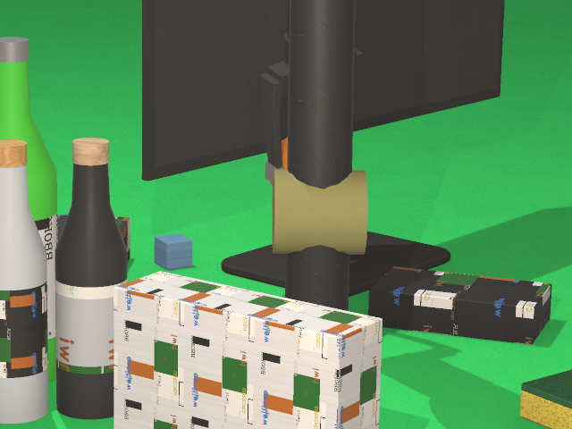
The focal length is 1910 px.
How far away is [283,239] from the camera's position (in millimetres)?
1510

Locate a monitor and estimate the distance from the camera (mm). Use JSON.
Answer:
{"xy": [245, 37], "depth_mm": 1884}

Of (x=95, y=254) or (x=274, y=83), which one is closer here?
(x=95, y=254)

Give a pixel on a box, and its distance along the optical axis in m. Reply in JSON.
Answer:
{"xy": [461, 305], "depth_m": 1.830}

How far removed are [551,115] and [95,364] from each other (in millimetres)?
1467

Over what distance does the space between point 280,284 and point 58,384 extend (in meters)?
0.427

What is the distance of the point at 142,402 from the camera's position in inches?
56.33

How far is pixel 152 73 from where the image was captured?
5.868 ft

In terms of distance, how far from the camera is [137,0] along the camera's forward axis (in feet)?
13.284

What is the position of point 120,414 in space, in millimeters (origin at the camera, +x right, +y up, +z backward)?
(-125, -151, -1446)

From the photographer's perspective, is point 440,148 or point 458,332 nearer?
point 458,332

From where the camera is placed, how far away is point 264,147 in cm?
193.8

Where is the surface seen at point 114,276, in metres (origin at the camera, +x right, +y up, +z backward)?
(-0.141, -0.051, -1.577)

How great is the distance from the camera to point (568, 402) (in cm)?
157.5

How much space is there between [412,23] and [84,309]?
2.207 feet

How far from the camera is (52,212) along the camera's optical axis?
5.424 ft

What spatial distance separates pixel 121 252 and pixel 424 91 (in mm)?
654

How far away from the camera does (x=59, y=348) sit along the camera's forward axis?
159.7cm
